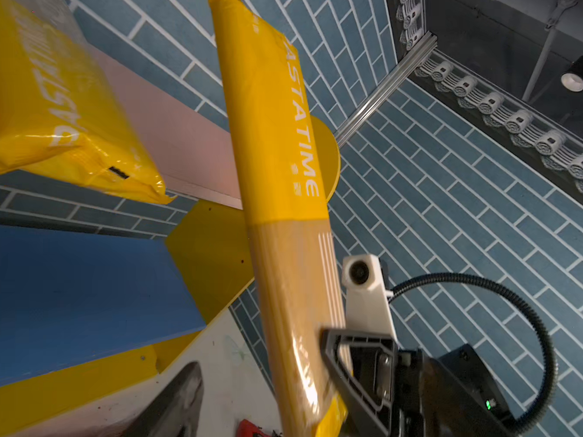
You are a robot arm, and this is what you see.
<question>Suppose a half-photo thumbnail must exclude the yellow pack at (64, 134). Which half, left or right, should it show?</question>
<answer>right</answer>
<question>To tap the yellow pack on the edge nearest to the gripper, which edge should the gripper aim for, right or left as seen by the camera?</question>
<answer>right</answer>
